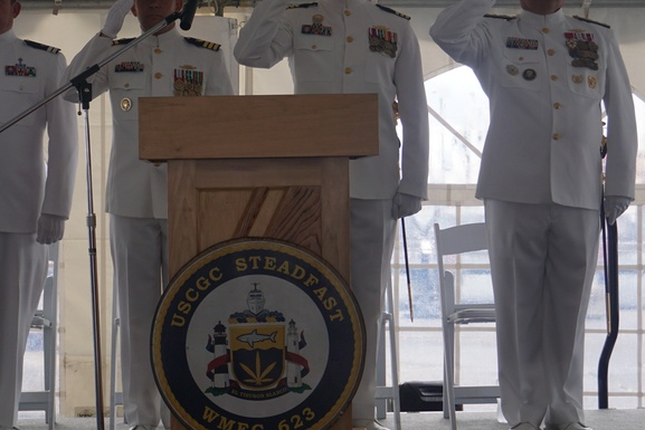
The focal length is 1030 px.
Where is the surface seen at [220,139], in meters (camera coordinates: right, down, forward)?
(-0.24, -0.18, 2.38)

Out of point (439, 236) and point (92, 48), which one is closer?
point (92, 48)

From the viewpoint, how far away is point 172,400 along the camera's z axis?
2.38 meters

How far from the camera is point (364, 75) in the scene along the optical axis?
362 centimetres

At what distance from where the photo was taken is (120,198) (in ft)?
11.8

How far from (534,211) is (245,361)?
161cm

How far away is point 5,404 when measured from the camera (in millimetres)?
3671

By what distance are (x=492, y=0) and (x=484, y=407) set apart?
4920 mm

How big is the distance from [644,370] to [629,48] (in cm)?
198

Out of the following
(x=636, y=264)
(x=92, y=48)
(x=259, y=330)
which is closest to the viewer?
(x=259, y=330)

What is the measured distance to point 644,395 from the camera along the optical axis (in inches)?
255

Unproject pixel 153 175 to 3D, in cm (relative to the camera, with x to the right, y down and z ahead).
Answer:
(-59, -14, 356)

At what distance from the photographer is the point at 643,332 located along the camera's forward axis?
6.46 metres

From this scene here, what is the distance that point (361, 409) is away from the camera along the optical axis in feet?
11.7

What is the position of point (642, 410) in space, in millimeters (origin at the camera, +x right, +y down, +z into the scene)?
(1306, 800, 4365)

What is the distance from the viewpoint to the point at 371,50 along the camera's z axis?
3629 millimetres

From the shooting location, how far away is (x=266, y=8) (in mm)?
3417

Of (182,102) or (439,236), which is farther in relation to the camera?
(439,236)

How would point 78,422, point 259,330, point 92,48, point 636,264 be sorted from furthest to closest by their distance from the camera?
point 636,264 > point 78,422 > point 92,48 > point 259,330

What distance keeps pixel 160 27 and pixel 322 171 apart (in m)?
0.62

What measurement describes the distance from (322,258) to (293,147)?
0.87 feet

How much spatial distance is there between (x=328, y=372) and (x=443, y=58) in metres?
3.93

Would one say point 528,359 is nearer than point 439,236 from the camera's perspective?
Yes
